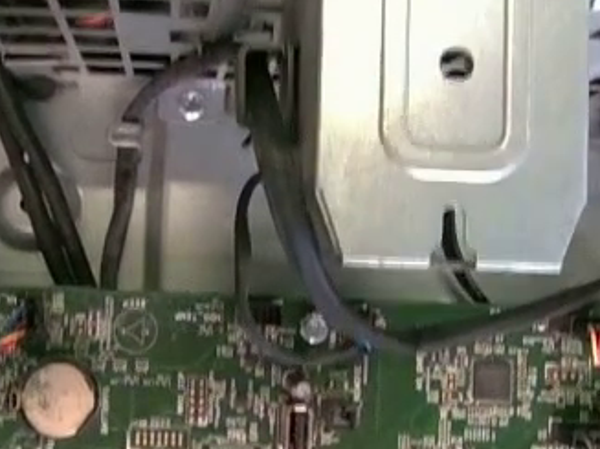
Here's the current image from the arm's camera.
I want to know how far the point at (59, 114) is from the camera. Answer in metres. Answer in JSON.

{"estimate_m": 0.218}

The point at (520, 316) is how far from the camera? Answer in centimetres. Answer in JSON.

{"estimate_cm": 21.2}

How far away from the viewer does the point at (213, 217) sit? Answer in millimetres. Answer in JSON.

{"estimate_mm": 221}

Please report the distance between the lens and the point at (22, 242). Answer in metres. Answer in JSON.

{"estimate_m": 0.212}

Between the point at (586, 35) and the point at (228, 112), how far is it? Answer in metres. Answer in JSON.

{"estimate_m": 0.112}

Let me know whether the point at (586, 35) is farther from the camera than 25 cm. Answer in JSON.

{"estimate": false}

